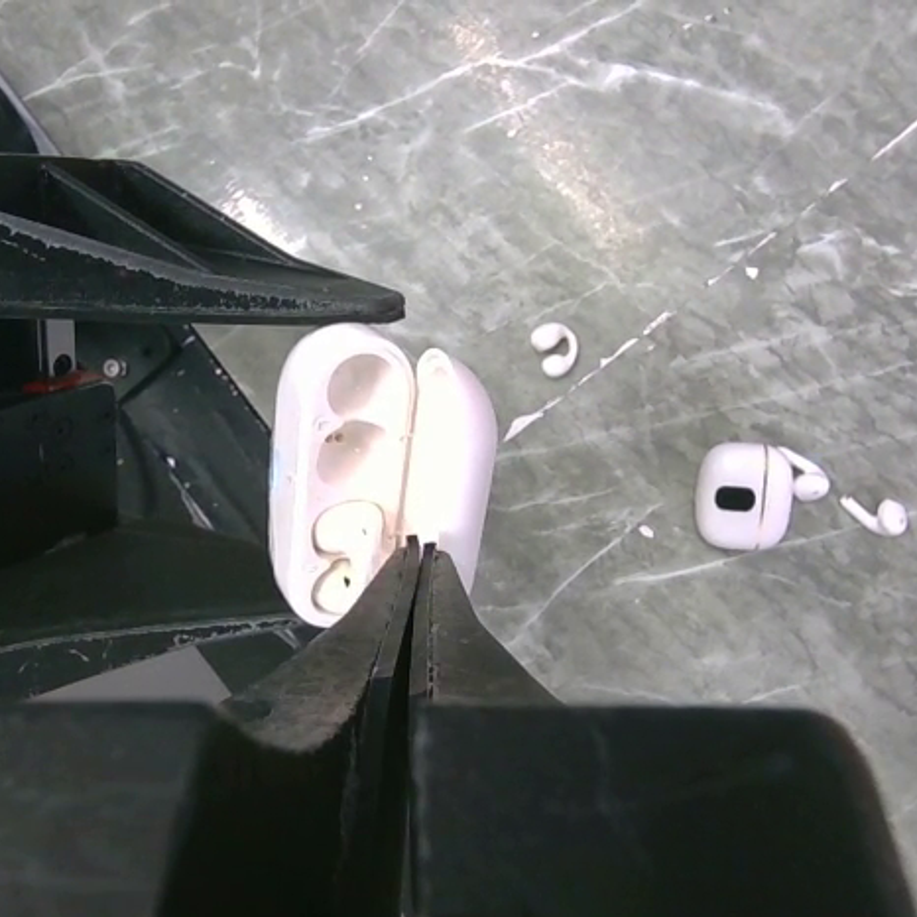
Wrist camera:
(1) Is the white charging case at pixel (744, 481) rightward of where the gripper currently is? Write 1 for yes and 0 for no.
Solution: 1
(2) The tiny white plastic earbud at pixel (811, 487) right of the gripper? Write 1 for yes and 0 for no.
Solution: 1
(3) How far ahead of your fingertips is the white charging case at pixel (744, 481), counting only the way the gripper faces? Answer in inches. Roughly is fine.
Solution: ~6 inches
(4) How much more must the gripper move forward for its fingers to be level with the tiny white plastic earbud at pixel (811, 487)? Answer in inches. Roughly is fine.
Solution: ~6 inches
